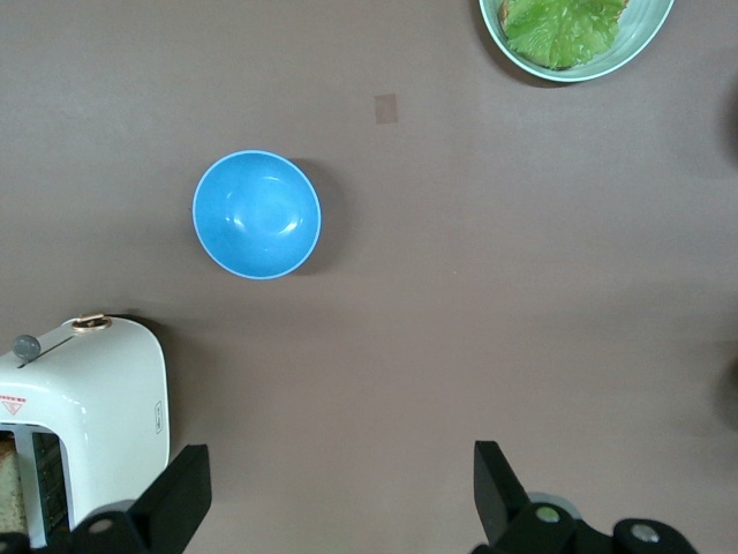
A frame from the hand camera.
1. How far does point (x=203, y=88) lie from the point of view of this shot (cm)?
49.5 cm, roughly.
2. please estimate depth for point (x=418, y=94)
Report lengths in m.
Somewhere near 0.491 m.
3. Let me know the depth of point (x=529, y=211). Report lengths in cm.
About 51.9 cm from the camera.
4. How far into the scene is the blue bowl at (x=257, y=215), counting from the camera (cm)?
It's 51.8 cm away.
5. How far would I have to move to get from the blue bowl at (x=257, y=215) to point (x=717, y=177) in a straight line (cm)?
Straight line: 52.8 cm.
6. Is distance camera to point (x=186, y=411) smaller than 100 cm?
yes
